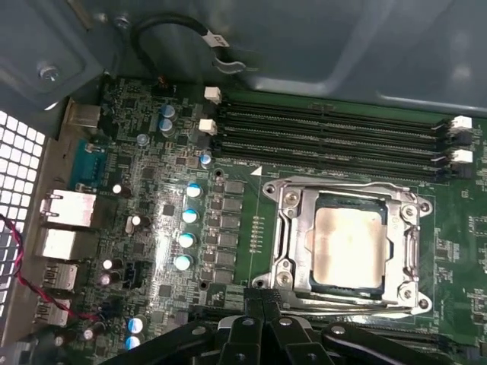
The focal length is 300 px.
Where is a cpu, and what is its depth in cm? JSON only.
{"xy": [350, 242], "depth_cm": 17.2}
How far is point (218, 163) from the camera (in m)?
0.189
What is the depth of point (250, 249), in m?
0.179
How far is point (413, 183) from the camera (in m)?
0.187
